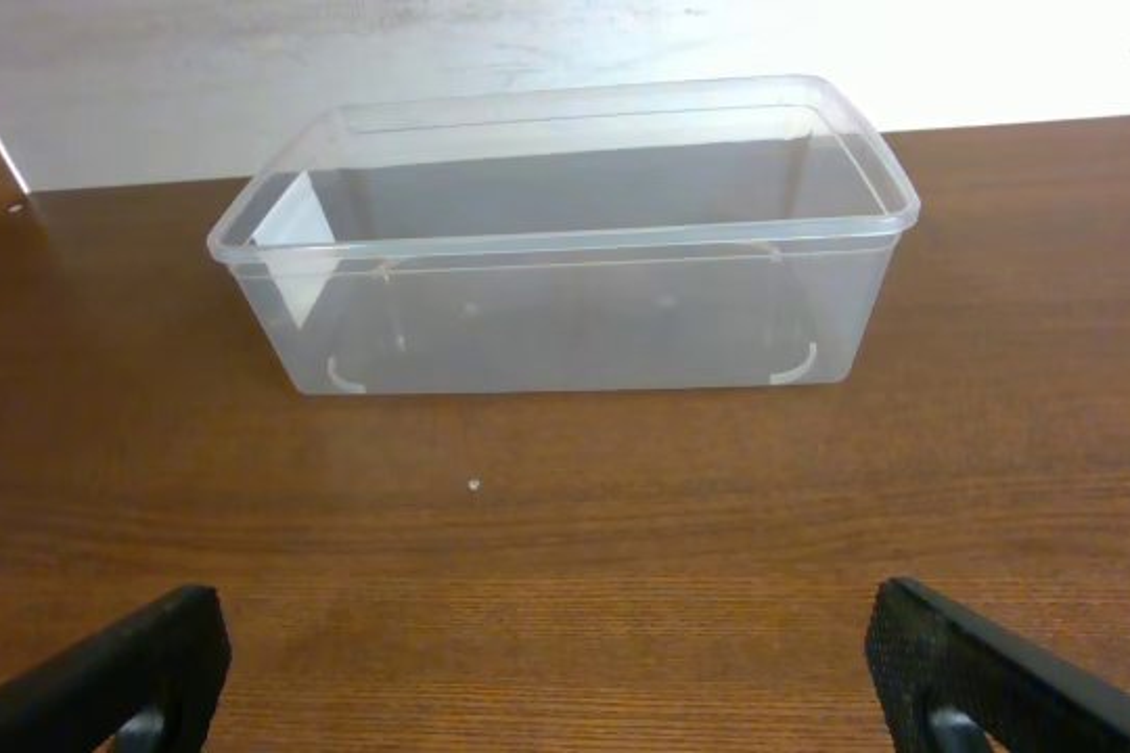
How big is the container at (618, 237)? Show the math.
True size ≈ 30.5 cm
Edge pixels: (219, 260), (911, 224)
Apparent size = √((911 − 219)² + (260 − 224)²) = 693 px
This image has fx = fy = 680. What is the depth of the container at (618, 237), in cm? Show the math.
Distance from the camera = focal length × true size ÷ apparent size = 680 × 30.5 ÷ 693 = 29.9 cm
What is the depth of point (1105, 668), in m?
0.228
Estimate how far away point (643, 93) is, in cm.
42.2
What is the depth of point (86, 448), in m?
0.363
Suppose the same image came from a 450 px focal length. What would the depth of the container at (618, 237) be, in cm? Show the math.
Distance from the camera = focal length × true size ÷ apparent size = 450 × 30.5 ÷ 693 = 19.8 cm
